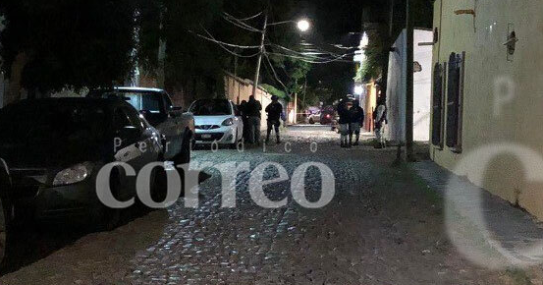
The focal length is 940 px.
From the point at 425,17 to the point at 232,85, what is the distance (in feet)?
59.8

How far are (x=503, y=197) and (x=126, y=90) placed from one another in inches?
323

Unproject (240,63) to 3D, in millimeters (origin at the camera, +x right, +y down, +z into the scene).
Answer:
(-2001, -4977, 59705)

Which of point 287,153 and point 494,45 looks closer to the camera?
point 494,45

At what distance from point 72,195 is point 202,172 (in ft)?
28.4

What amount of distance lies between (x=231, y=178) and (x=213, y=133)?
959cm

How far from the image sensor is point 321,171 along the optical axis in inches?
781

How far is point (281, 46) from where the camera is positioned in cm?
5763

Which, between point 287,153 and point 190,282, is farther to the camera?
point 287,153

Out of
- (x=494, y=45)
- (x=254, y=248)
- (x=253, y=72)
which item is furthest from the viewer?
(x=253, y=72)

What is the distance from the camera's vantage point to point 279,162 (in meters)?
22.5

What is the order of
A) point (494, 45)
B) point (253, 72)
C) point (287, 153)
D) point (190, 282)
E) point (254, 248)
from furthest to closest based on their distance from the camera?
1. point (253, 72)
2. point (287, 153)
3. point (494, 45)
4. point (254, 248)
5. point (190, 282)

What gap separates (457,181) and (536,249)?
794 cm

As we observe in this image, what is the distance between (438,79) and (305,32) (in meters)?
45.7

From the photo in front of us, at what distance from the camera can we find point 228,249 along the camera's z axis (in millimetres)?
9447

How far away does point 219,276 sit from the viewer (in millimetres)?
7972

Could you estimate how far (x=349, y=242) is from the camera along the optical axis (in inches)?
398

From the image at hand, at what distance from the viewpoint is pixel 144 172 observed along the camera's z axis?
12391 mm

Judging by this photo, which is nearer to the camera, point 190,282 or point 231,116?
point 190,282

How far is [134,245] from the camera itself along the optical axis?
968cm

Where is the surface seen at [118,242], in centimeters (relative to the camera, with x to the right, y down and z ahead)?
(-162, 105, 989)

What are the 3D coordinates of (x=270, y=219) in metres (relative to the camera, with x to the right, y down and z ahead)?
(-0.02, 0.96, 11.79)

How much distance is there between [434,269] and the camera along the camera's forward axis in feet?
28.5
